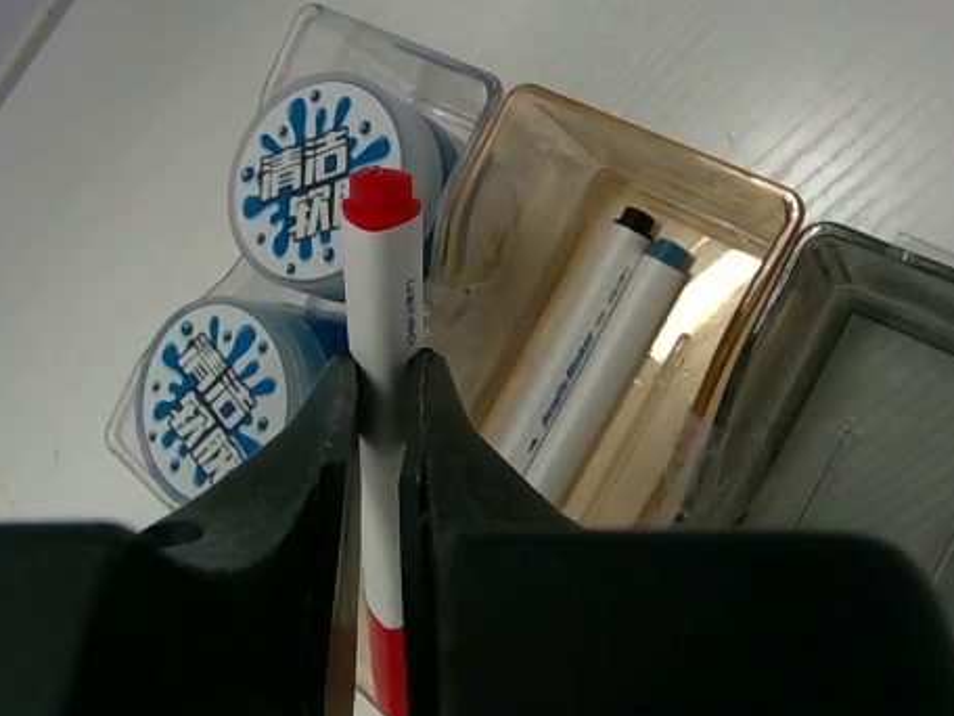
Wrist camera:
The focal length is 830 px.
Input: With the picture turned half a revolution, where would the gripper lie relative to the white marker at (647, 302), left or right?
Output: Right
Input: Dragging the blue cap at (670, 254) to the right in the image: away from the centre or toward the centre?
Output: Away from the centre
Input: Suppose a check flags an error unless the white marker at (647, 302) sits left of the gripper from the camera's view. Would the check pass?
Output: No
